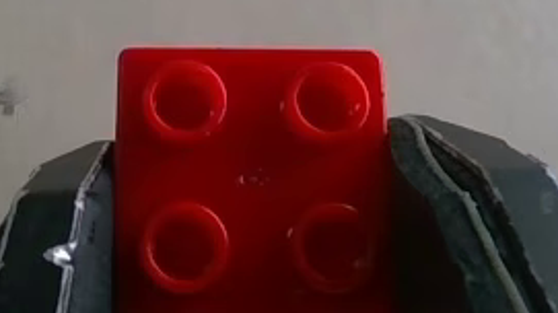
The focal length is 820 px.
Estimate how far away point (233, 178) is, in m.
0.087
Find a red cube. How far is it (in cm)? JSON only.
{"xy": [250, 149], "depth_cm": 8.7}
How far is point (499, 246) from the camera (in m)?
0.066
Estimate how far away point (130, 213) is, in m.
0.087
